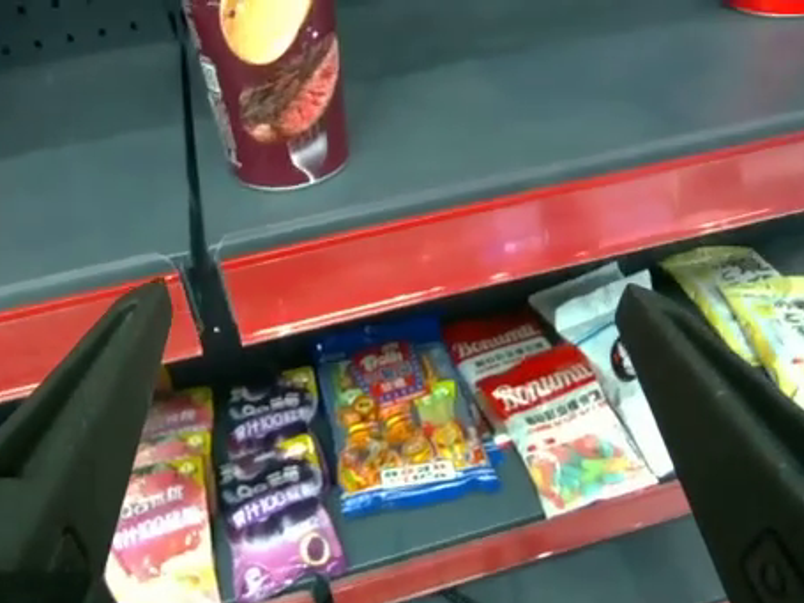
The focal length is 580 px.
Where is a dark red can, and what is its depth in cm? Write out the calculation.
Pixel: (265, 78)
Opposite edges: (208, 97), (343, 85)
Size in the image = √((343 − 208)² + (97 − 85)²) = 136 px
Physical size ≈ 6.4 cm
Depth = focal length × physical size ÷ size in the image = 580 × 6.4 ÷ 136 = 27.3 cm
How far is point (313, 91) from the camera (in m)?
0.26
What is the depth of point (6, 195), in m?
0.32
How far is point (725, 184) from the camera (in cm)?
28.4
